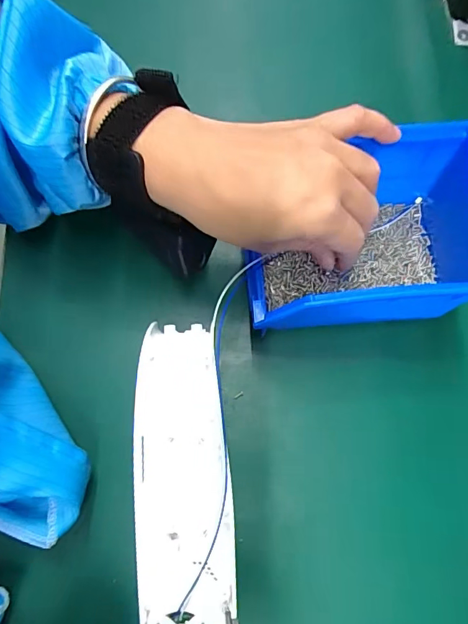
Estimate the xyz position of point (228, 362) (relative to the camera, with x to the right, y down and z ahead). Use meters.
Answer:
(-0.003, 0.036, 0.286)

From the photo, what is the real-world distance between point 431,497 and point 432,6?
1.854ft

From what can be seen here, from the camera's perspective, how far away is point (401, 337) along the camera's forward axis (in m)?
0.290

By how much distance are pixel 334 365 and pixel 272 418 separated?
55 millimetres

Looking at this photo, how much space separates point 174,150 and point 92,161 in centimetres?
4.3

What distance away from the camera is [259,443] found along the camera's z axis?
0.881 feet

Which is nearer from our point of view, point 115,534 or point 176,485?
point 176,485

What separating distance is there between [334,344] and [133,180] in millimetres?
160

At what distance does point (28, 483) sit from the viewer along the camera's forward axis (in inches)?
8.36

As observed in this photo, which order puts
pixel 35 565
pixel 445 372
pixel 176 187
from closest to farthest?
pixel 176 187, pixel 35 565, pixel 445 372

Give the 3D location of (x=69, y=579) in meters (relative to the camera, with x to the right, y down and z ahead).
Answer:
(-0.098, 0.160, 0.242)

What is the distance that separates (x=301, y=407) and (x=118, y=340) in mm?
132

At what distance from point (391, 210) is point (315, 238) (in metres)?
0.120

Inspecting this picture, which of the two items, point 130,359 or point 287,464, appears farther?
point 130,359

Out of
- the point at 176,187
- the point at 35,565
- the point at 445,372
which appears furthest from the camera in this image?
the point at 445,372

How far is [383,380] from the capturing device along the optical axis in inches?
11.09

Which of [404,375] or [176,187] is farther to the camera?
[404,375]

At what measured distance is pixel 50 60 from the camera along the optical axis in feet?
0.758

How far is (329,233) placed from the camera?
22.4 cm

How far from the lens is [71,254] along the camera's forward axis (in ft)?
1.023

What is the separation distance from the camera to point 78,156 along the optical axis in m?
0.232

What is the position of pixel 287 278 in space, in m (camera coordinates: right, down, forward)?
(0.036, -0.021, 0.292)

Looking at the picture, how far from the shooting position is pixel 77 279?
30.6 cm
